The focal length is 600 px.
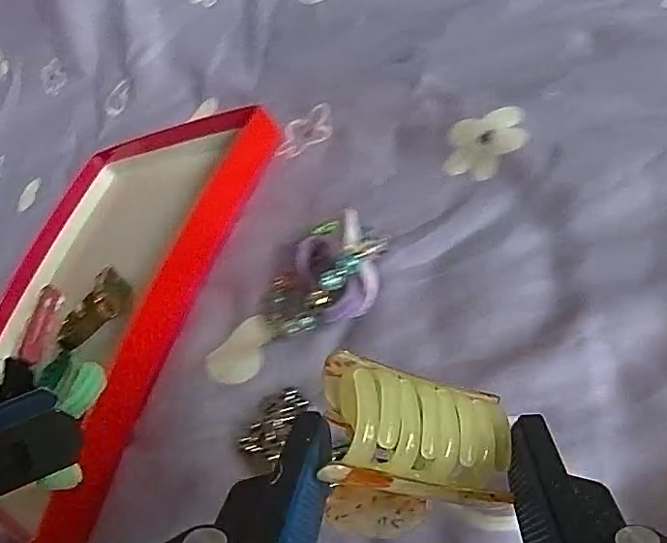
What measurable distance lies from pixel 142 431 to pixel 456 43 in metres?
0.26

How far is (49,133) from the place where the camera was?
2.000 ft

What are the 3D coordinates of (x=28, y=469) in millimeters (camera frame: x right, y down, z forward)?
(-95, 59, 159)

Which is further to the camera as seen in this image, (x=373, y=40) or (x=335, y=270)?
(x=373, y=40)

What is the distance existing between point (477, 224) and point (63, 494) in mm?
222

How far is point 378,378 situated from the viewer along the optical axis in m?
0.11

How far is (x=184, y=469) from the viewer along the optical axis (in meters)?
0.24

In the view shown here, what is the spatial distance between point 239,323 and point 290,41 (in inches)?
9.69

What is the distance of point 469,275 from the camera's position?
21.9 cm

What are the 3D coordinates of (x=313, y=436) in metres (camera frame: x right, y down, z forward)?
(-0.004, 0.030, 0.106)

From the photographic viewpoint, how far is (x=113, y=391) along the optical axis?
0.905 feet

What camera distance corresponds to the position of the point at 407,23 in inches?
13.81

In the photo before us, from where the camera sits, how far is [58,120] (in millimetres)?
608

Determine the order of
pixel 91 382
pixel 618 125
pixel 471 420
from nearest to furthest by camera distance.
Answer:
pixel 471 420 < pixel 618 125 < pixel 91 382

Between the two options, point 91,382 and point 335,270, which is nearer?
point 335,270

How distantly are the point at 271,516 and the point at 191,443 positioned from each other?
17.1 centimetres

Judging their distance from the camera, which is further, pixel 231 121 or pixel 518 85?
pixel 231 121

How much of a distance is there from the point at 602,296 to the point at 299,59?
299 mm

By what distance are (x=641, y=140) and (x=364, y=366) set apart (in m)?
0.16

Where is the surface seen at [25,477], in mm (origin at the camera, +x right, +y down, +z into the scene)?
(-96, 62, 158)

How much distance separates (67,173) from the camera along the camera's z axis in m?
0.56

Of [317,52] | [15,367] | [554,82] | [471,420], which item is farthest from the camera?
[317,52]

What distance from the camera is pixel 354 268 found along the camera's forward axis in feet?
0.77
